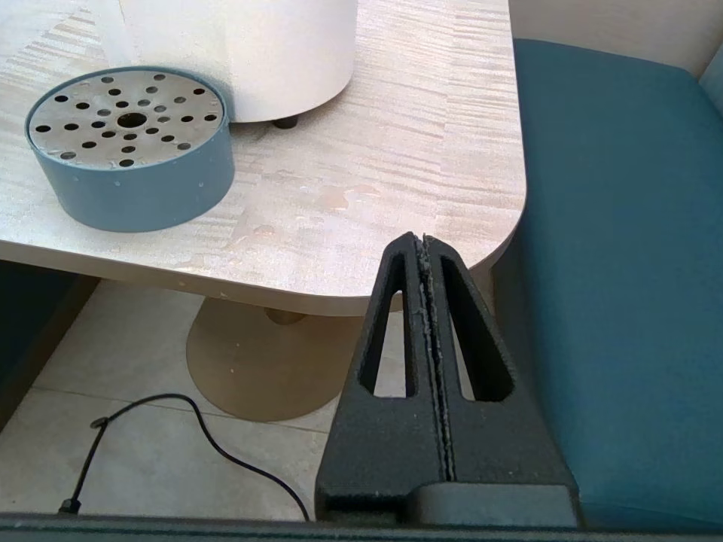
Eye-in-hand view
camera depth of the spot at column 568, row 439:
0.534 m
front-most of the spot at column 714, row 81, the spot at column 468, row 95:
the spot at column 468, row 95
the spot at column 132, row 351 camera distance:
1.022 m
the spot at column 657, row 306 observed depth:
0.648 m
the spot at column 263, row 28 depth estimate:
0.331 m
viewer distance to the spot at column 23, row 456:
0.878 m
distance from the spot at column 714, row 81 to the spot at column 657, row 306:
0.748 m
